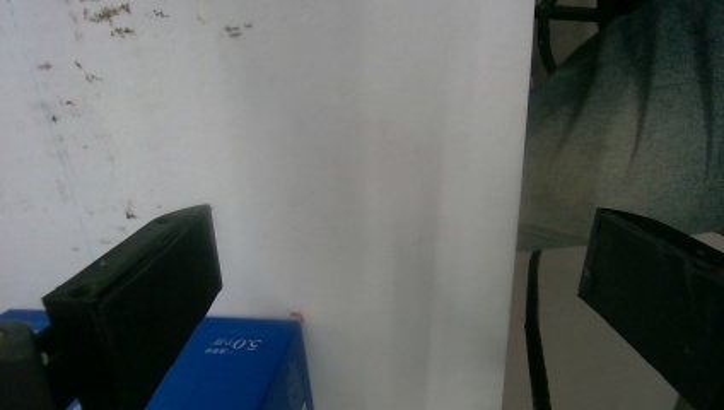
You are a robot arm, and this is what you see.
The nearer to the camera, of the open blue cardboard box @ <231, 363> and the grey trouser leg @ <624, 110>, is the open blue cardboard box.
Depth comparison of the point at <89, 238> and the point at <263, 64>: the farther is the point at <89, 238>.
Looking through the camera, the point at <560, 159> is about 32.2 cm away.
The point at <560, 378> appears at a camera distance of 98.3 cm.
